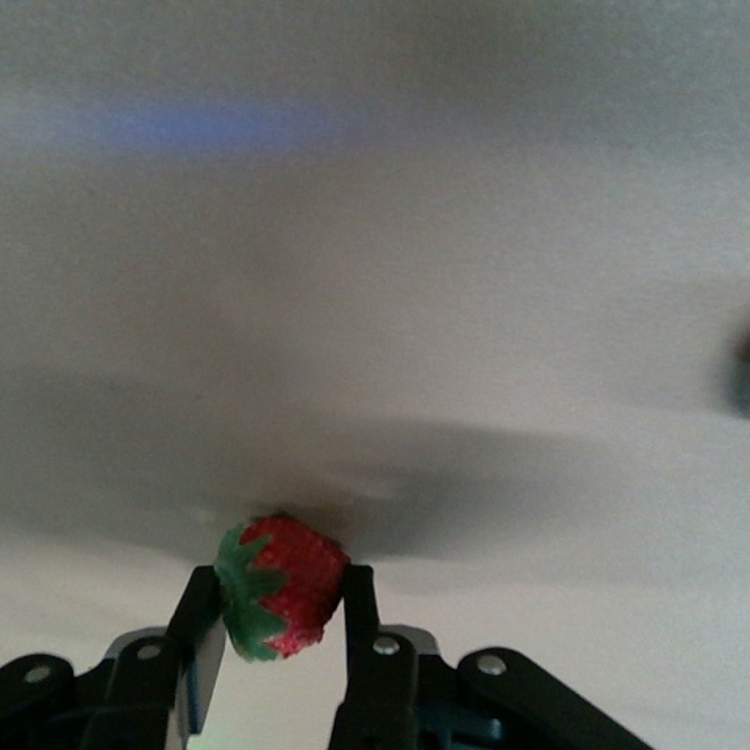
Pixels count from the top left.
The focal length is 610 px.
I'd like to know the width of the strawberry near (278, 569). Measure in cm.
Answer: Approximately 2.9 centimetres.
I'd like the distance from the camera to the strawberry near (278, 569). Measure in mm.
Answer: Roughly 139 millimetres from the viewpoint.
